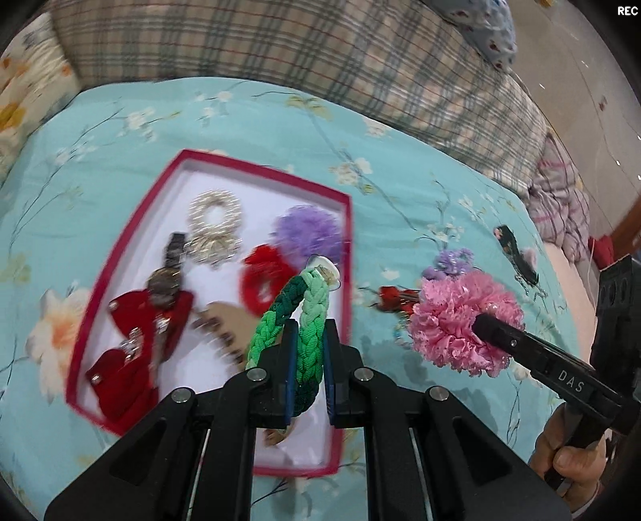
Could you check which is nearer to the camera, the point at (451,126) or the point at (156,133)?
The point at (156,133).
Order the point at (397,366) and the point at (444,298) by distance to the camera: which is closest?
The point at (444,298).
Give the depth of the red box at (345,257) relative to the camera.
About 24 centimeters.
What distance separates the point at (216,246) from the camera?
About 22 centimeters.
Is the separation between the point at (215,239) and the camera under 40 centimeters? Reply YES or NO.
YES.
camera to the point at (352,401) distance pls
About 7 centimeters.
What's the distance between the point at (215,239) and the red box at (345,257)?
About 13 centimeters.
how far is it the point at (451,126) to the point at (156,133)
About 58 centimeters.
